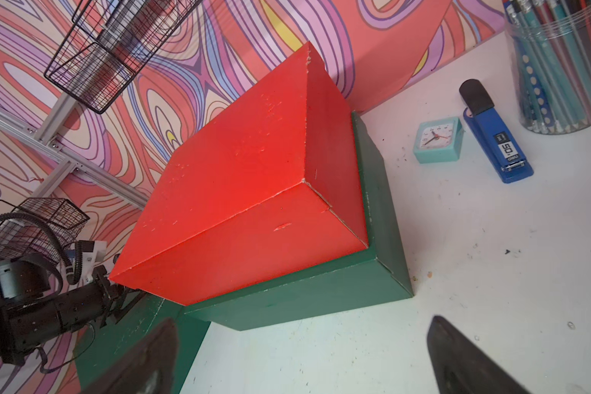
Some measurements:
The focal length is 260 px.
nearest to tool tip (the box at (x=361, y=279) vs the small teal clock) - the box
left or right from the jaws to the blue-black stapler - right
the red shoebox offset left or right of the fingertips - left 5cm
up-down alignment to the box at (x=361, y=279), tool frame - down 13cm
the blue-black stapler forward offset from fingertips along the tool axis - 29cm
